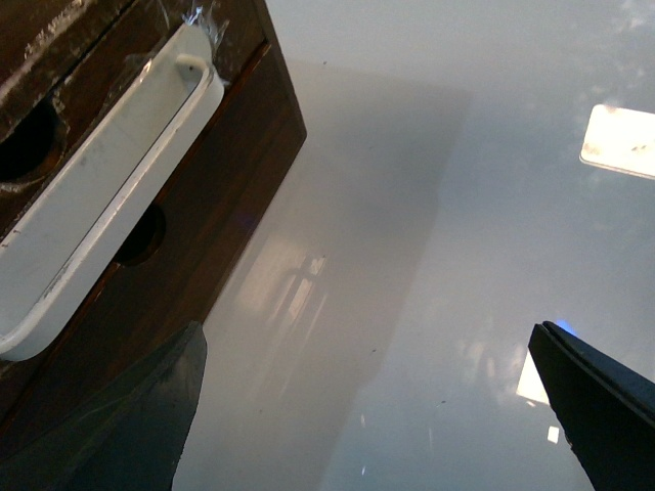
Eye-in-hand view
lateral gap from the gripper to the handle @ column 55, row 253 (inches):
left: 5.3
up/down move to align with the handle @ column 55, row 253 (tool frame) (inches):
down: 1.0
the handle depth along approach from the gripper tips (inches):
3.3
